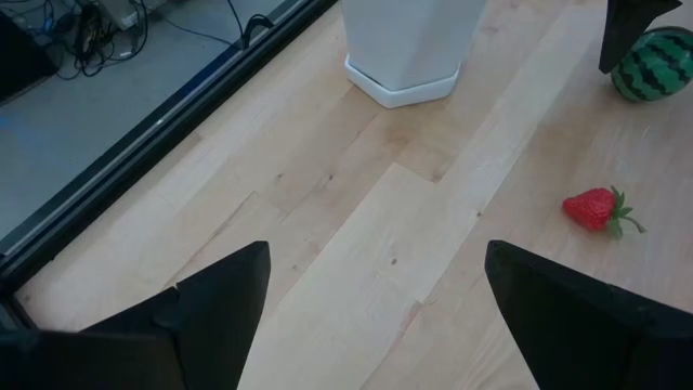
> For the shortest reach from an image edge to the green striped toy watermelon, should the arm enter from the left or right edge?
Right.
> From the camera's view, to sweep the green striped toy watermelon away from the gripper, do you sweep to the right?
Yes.
